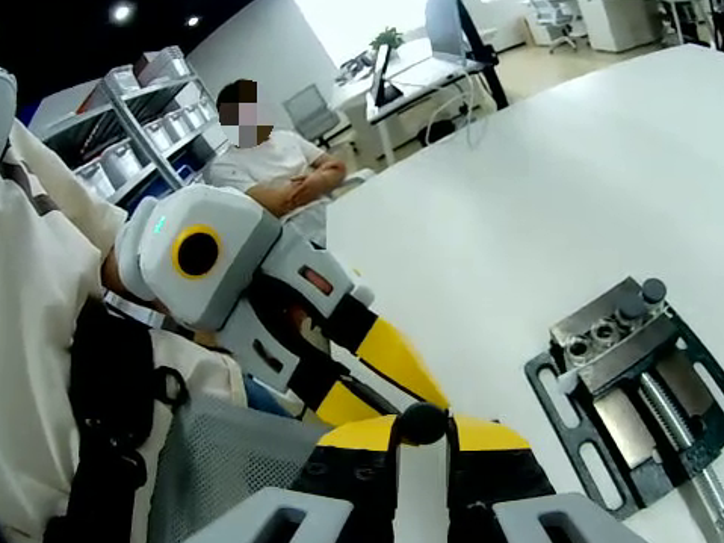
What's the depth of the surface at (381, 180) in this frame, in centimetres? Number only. 60.7
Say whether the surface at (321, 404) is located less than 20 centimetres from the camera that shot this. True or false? True.
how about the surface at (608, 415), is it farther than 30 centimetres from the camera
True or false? False.
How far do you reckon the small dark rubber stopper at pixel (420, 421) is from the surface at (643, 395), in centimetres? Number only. 15.3
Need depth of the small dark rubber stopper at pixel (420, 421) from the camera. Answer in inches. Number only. 4.8
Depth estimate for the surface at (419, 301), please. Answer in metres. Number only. 0.344
